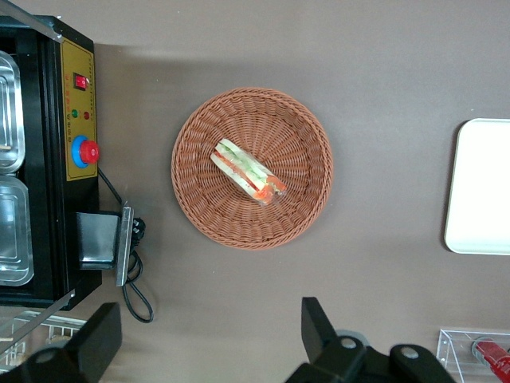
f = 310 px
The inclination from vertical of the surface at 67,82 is 1°.
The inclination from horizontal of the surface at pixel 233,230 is 48°.
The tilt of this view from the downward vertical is 8°.
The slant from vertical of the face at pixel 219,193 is 90°.
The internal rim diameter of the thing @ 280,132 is 27.5 cm.
